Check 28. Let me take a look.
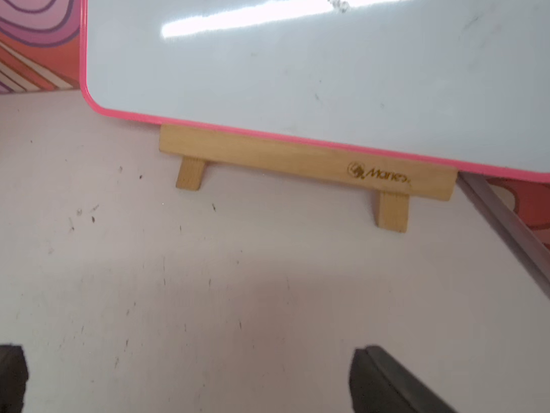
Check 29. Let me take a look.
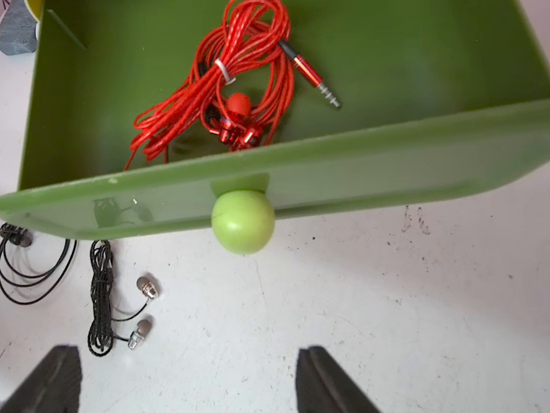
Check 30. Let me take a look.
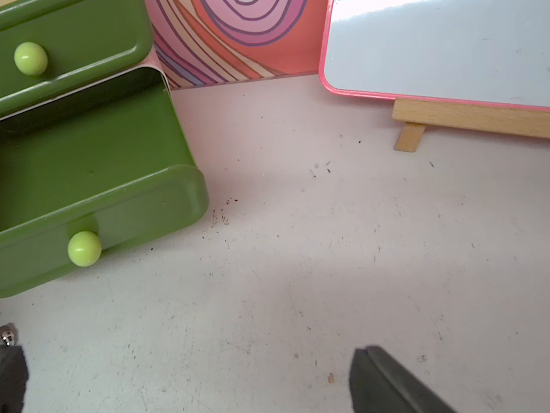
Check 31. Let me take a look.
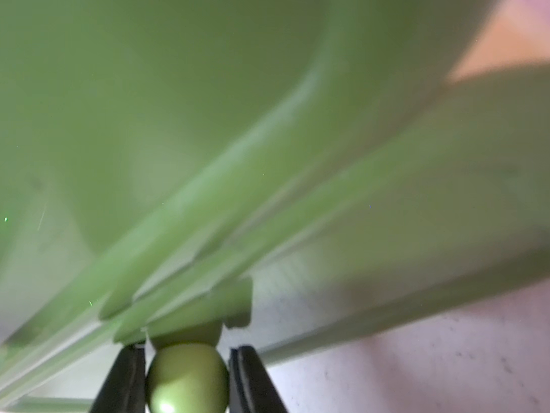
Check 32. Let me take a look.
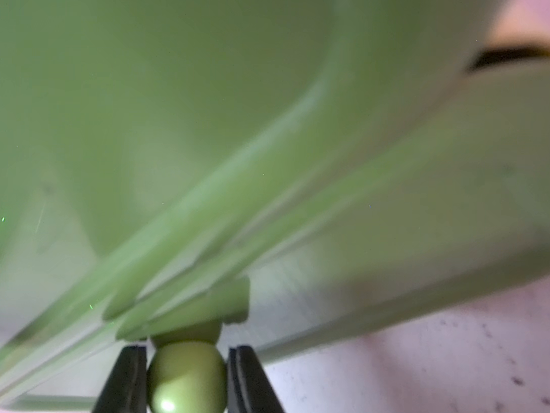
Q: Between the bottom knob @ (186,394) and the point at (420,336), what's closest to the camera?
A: bottom knob @ (186,394)
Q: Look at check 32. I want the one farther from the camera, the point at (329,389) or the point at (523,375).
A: point at (329,389)
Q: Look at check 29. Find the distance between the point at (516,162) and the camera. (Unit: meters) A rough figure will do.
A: 0.12
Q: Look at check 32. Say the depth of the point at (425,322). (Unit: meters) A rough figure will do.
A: 0.11
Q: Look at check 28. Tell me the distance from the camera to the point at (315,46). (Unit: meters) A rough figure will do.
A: 0.23
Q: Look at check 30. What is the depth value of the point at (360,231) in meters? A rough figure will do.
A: 0.35
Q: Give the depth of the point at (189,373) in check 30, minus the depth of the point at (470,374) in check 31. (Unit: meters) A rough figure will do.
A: 0.17
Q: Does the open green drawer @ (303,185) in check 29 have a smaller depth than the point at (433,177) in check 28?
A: Yep.
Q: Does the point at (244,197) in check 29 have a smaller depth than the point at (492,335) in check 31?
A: Nope.
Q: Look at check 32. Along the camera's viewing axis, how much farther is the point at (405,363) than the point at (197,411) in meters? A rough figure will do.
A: 0.02
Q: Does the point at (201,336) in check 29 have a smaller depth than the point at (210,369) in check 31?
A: Nope.
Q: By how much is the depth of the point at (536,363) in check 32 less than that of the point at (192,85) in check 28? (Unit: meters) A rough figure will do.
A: 0.14
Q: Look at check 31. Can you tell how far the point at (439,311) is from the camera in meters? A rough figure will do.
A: 0.11
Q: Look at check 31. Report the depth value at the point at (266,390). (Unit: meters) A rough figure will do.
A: 0.08
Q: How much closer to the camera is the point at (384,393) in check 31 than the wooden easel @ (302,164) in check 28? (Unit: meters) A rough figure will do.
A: 0.13
